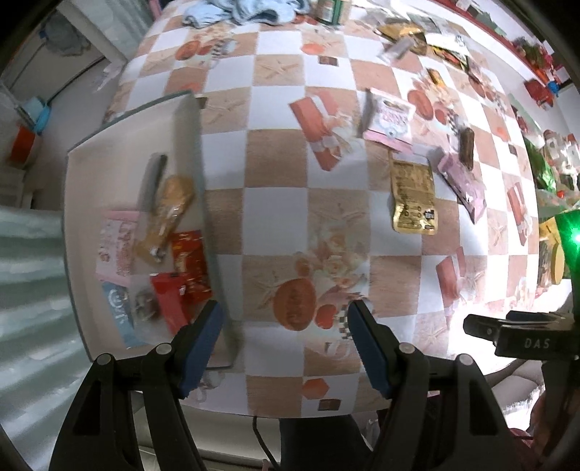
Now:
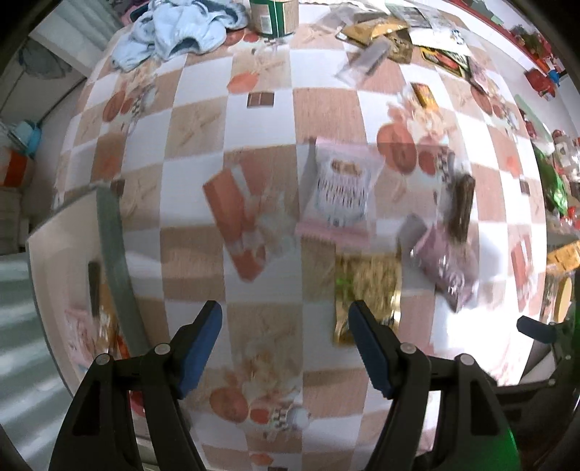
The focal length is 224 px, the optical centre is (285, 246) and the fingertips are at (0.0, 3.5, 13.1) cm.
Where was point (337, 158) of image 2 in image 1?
[386, 99]
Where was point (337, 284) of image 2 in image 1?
[392, 179]
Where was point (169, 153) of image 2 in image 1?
[256, 81]
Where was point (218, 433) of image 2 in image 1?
[272, 352]
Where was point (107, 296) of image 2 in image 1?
[173, 188]
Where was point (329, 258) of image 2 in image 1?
[386, 160]
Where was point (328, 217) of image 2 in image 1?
[385, 130]
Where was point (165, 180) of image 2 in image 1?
[253, 99]
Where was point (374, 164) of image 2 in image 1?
[409, 107]
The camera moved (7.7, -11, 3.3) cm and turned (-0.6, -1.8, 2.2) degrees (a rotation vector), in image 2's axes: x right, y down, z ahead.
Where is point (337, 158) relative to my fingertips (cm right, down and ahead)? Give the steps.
In image 1: (386, 99)
Lens distortion: too large to triangulate
Estimated depth ~ 16.9 cm
Right of the camera ~ 4.2 cm
Down from the camera ~ -7.2 cm
Offset = (right, down, depth) - fingertips = (4.2, -7.2, 16.9) - (0.0, 3.5, 13.1) = (4.2, -10.7, 3.8) cm
Between the fingers? no
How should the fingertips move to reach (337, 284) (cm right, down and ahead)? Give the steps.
In image 1: (392, 179)
Lens distortion: too large to triangulate
Estimated depth ~ 17.7 cm
Right of the camera = (x - centre x) * depth / focal length = (337 - 285) * 17.7 / 224 = 4.1 cm
Down from the camera = (y - centre y) * depth / focal length = (284 - 246) * 17.7 / 224 = 3.0 cm
Offset = (right, down, depth) - fingertips = (4.1, 3.0, 17.7) - (0.0, 3.5, 13.1) = (4.1, -0.5, 4.6) cm
Between the fingers? no
